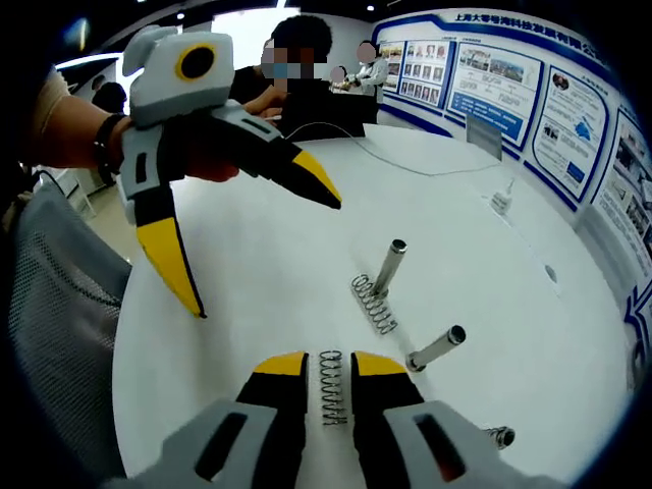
camera-to-surface at 313,378 distance	5.0 inches.
the table near 408,214 z-depth	10.7 inches.
est. distance the surface at 313,378 to the table near 408,214	9.0 inches.
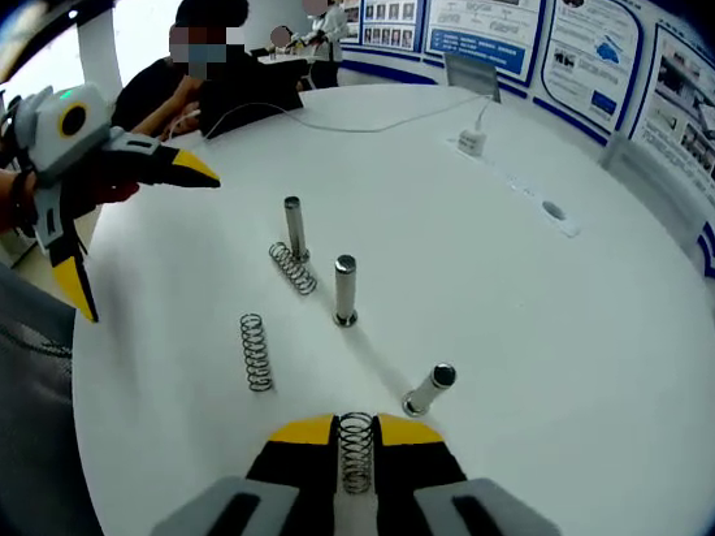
camera-to-surface at 321,435 distance	3.1 inches.
the surface at 442,147 z-depth	15.9 inches.
est. distance the surface at 430,208 to the table near 560,355	7.7 inches.
